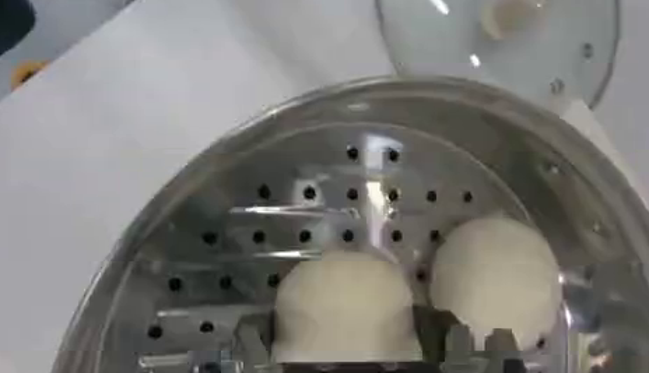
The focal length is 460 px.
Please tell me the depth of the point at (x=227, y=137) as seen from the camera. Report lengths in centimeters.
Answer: about 16.2 cm
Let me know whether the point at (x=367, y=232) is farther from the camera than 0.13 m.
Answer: yes
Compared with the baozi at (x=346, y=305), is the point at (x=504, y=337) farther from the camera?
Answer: no
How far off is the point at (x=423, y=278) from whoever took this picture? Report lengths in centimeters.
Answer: about 26.1 cm
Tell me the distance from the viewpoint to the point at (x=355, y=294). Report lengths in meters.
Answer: about 0.192 m
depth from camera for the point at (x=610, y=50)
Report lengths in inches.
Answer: about 19.6 in
